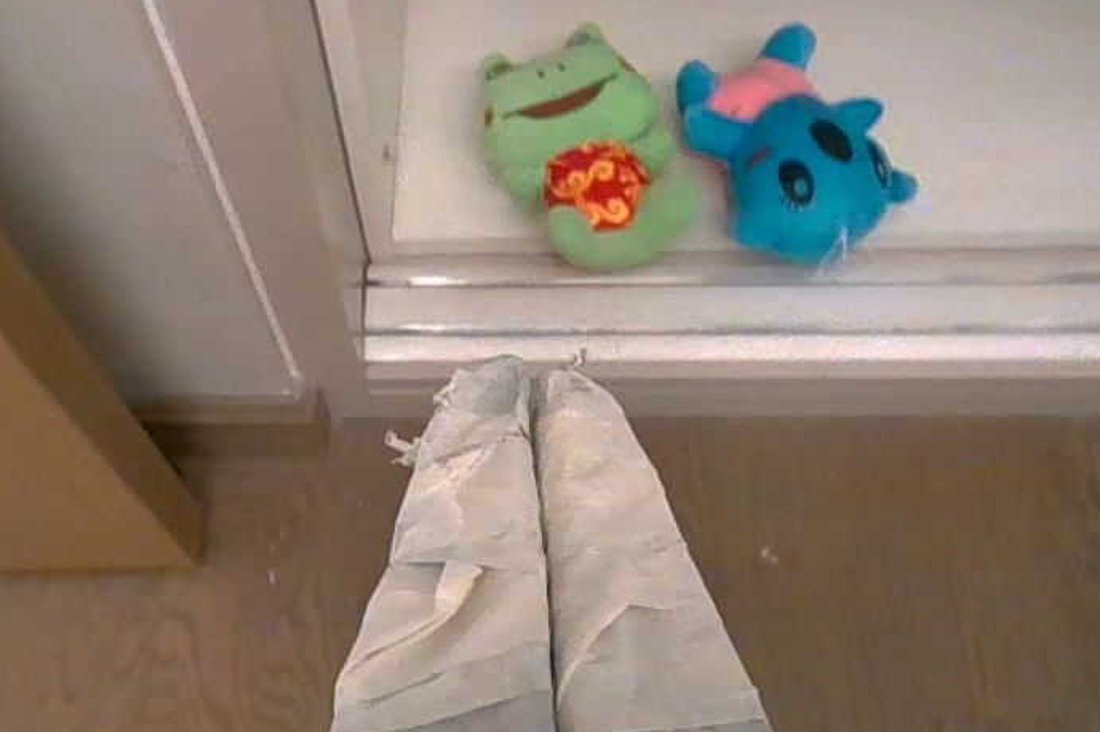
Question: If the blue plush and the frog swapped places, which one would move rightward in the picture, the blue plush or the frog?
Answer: the frog

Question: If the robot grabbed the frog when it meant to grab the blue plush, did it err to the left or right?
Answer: left

